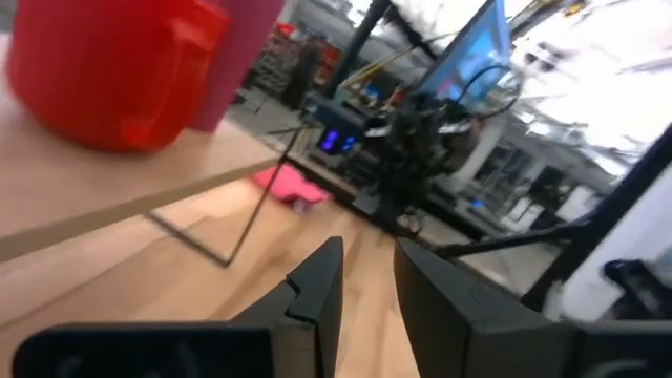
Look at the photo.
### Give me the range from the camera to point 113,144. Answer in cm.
18.3 cm, roughly.

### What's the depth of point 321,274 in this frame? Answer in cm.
7.7 cm.

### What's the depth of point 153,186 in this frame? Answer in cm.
18.7 cm.

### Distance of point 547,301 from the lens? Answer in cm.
Roughly 79.6 cm from the viewpoint.

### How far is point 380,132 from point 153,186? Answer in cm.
I'd say 47.6 cm.

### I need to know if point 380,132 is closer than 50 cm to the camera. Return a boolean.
false

